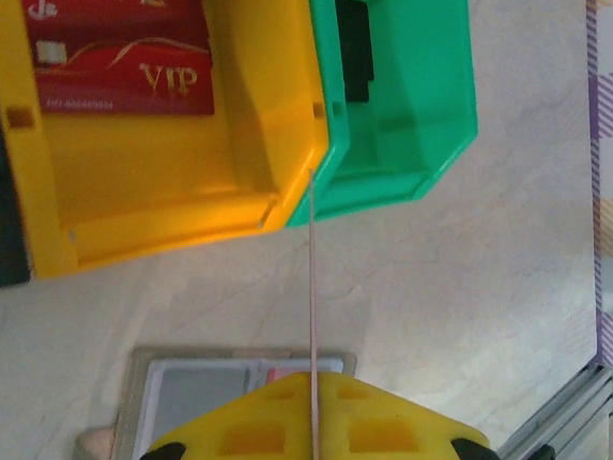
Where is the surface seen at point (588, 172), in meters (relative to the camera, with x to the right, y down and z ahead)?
(0.379, -0.077, 0.555)

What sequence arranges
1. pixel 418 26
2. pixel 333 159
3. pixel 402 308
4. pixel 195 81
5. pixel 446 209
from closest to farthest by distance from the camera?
1. pixel 333 159
2. pixel 195 81
3. pixel 418 26
4. pixel 402 308
5. pixel 446 209

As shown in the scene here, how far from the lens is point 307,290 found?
288 millimetres

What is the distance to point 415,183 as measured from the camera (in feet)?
0.941

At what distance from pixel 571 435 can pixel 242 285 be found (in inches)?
22.10

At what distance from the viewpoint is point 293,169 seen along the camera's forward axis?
20.5 centimetres

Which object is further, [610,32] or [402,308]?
[610,32]

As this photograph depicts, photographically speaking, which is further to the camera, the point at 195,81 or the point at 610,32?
the point at 610,32

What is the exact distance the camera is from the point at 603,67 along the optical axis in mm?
587

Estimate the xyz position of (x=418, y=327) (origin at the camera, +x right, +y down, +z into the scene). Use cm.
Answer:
(9.7, 8.4, 35.9)

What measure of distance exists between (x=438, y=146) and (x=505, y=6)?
0.812ft

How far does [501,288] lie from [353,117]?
25.9 centimetres

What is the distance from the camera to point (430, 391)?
0.373 meters

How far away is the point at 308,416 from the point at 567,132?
56.9 cm

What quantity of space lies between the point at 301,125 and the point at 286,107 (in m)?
0.014

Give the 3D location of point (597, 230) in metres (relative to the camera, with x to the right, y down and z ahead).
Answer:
(0.441, 0.001, 0.625)

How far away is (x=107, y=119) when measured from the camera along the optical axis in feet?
0.673

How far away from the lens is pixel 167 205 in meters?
0.184

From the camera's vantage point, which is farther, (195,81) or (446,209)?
(446,209)

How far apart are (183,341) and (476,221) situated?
296 mm

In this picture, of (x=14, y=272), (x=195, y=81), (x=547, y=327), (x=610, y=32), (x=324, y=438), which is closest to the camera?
(x=324, y=438)

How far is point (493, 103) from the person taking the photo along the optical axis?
1.356 feet

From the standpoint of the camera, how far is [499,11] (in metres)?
0.413
